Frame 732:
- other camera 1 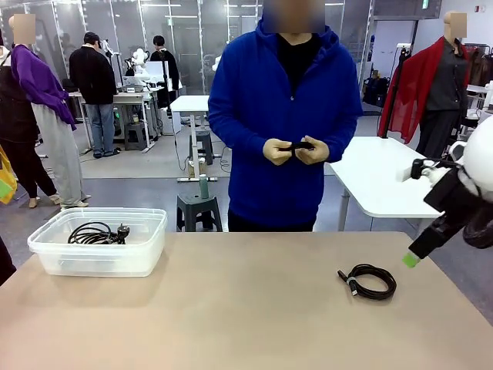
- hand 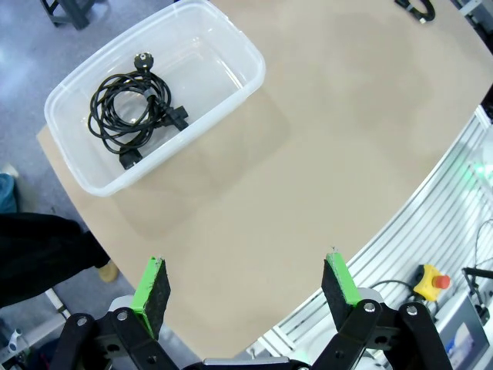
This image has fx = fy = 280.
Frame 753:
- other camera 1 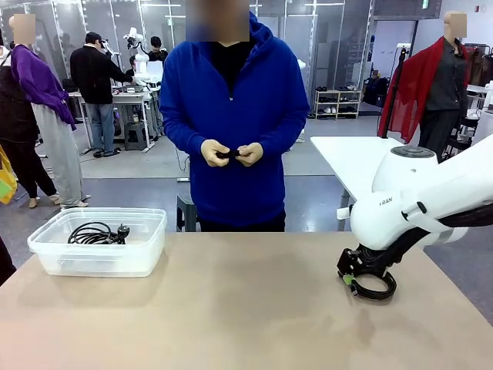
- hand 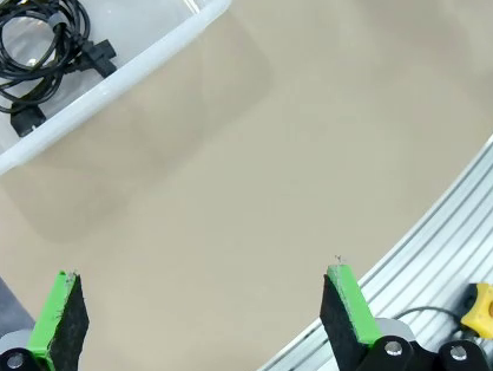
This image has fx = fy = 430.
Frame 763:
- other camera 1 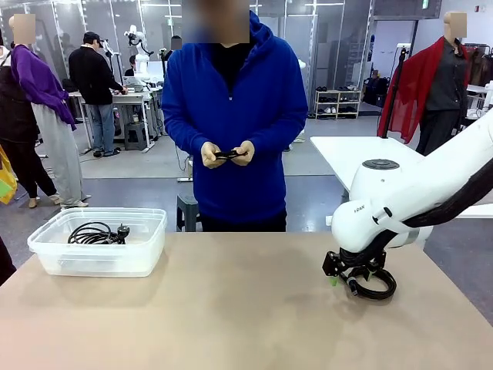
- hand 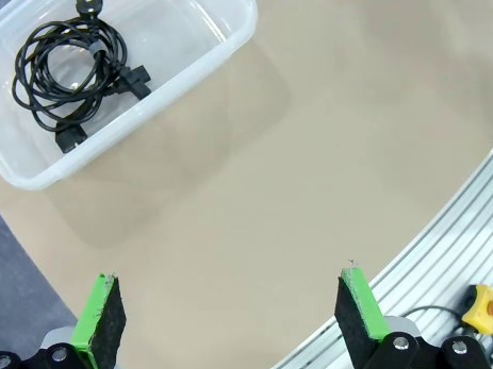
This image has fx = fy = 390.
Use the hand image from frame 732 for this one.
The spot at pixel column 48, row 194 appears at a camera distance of 130.4 centimeters.
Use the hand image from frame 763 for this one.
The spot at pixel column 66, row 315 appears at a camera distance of 128.2 centimeters.
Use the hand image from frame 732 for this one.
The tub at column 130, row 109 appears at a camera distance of 47.1 centimeters.
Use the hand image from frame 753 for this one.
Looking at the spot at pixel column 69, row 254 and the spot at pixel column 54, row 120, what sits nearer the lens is the spot at pixel column 54, row 120.
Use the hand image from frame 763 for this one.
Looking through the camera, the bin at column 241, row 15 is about 41.7 centimeters away.
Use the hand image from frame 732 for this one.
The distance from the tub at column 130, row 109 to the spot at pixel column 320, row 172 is 37.0 centimeters.
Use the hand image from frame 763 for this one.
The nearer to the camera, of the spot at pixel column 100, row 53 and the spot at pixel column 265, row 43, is the spot at pixel column 100, row 53.
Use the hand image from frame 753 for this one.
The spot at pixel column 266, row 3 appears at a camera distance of 50.7 centimeters.
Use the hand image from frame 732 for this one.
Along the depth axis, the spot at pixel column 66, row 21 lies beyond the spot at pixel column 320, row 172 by 78.2 centimeters.
